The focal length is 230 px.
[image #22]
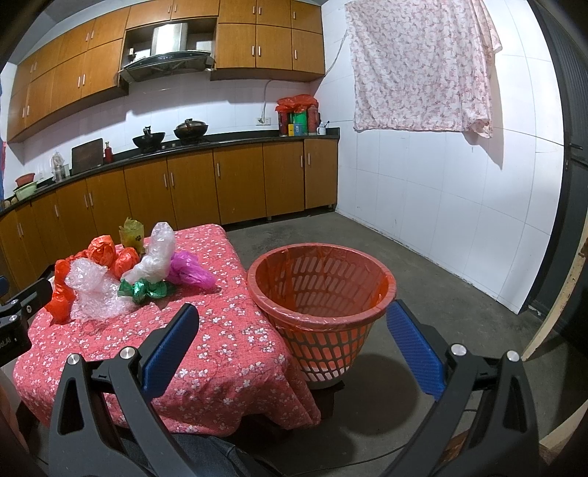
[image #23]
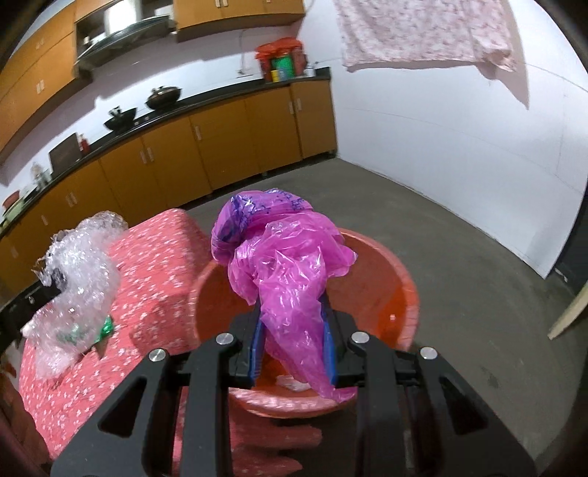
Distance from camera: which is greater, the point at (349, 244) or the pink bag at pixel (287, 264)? The point at (349, 244).
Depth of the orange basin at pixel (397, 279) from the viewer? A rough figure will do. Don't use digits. Twenty-six centimetres.
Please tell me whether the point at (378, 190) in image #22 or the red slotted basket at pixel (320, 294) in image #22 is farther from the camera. The point at (378, 190) in image #22.
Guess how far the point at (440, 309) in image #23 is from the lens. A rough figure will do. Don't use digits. Sixty-seven centimetres.
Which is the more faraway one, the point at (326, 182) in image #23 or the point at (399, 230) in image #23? The point at (326, 182) in image #23.
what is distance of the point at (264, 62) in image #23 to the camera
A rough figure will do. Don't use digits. One hundred sixty-one centimetres.
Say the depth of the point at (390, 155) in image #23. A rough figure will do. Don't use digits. One hundred forty-one centimetres.
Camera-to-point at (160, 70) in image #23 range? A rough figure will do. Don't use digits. One hundred thirty-three centimetres.
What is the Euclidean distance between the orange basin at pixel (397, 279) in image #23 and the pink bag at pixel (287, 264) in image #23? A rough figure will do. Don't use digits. Twenty-one centimetres.
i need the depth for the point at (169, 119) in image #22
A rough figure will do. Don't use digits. One hundred seventy-six centimetres.
